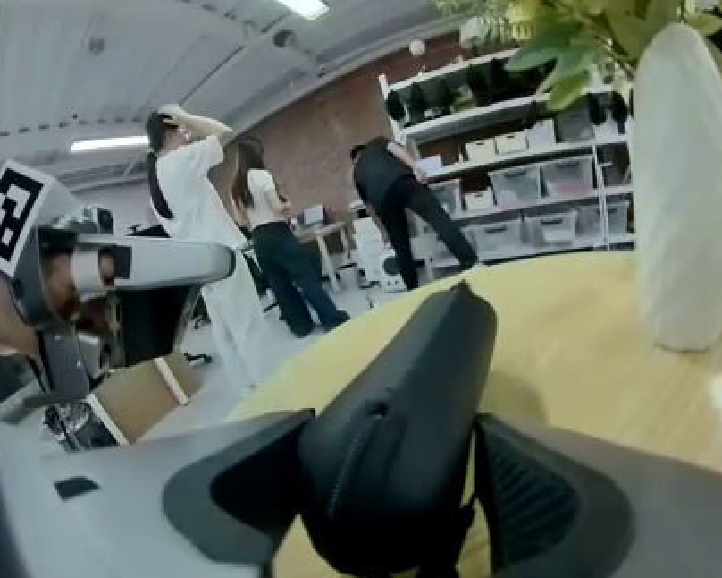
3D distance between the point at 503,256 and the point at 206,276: 2.5 meters
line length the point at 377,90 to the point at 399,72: 0.3 meters
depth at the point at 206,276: 0.2 meters
